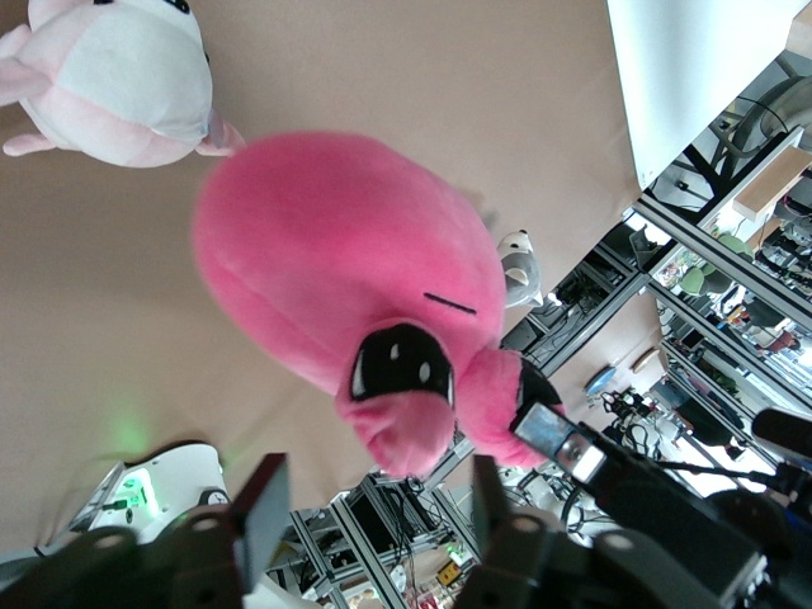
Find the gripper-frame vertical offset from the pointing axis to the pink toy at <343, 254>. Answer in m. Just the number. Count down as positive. -0.084
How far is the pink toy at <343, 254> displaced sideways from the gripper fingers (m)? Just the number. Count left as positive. 0.031
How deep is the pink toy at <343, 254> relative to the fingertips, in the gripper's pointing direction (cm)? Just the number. 14.5
